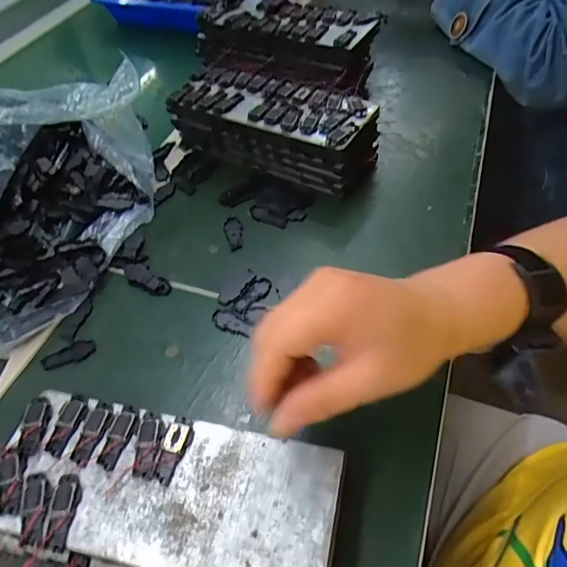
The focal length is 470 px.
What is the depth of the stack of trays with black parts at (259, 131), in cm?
46.4
